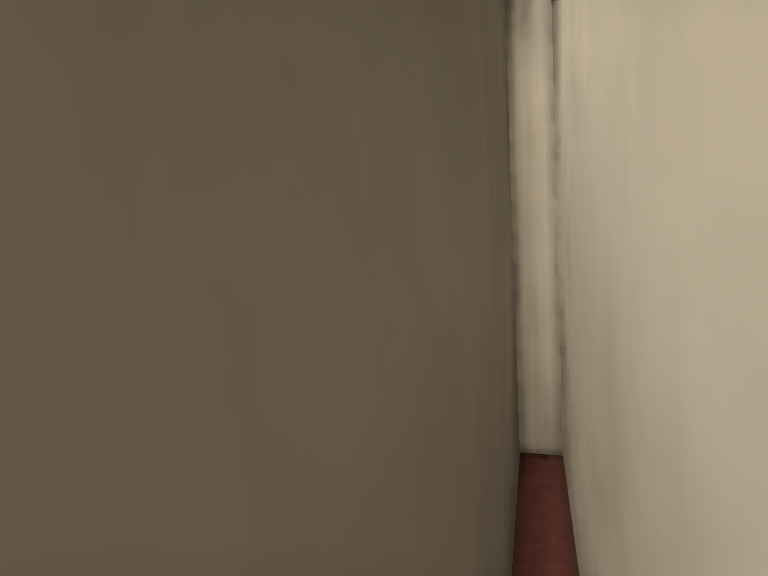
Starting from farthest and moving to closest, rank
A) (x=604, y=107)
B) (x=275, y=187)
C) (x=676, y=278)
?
(x=604, y=107)
(x=676, y=278)
(x=275, y=187)

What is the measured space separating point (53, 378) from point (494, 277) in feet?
3.102

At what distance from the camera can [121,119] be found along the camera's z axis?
0.318 feet

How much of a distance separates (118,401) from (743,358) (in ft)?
0.811

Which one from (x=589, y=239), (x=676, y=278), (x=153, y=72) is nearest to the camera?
(x=153, y=72)

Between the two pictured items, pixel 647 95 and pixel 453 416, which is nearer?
pixel 647 95

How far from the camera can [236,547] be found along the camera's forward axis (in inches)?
5.09

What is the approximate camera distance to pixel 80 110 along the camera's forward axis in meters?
0.088

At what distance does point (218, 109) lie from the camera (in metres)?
0.127

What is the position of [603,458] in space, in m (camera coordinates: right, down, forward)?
(0.326, 0.253, 0.691)

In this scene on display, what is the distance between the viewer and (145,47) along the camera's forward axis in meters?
0.104

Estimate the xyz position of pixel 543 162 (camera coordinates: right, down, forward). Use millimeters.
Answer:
(626, -492, 1828)

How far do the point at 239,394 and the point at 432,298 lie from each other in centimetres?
26.6

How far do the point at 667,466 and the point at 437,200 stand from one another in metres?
0.275

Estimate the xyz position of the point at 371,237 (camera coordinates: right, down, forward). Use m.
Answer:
(-0.007, -0.026, 0.244)

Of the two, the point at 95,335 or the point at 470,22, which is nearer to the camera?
the point at 95,335

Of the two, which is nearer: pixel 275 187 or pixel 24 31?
pixel 24 31

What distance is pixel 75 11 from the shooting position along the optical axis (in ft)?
0.288

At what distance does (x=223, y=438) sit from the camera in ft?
0.411

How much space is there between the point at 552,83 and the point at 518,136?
0.739ft

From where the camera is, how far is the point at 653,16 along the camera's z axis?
0.346 meters

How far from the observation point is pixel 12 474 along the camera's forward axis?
7.5 cm

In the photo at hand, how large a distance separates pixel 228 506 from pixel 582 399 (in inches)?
39.36
